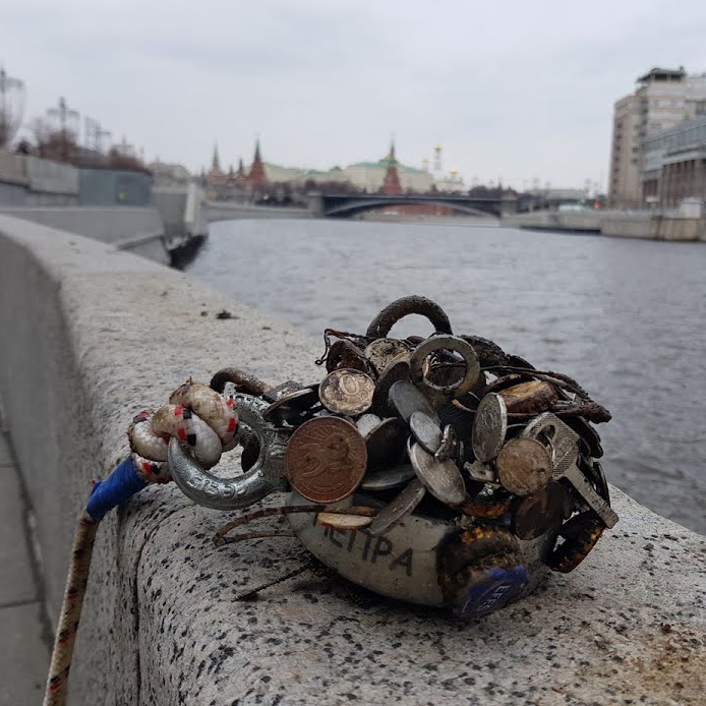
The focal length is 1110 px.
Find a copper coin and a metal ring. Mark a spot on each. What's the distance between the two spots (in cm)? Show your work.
Copper coin: pixel (326, 459), depth: about 28.7 cm
Metal ring: pixel (240, 483), depth: about 32.6 cm
Gap in the image plane: about 3.0 cm
Depth gap = 32.6 - 28.7 = 3.9 cm
Distance = sqrt(gap in the image plane^2 + depth gap^2) = sqrt(3.0^2 + 3.9^2) = 4.9 cm
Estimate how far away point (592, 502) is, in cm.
30.4
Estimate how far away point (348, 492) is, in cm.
28.7
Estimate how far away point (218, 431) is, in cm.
33.0
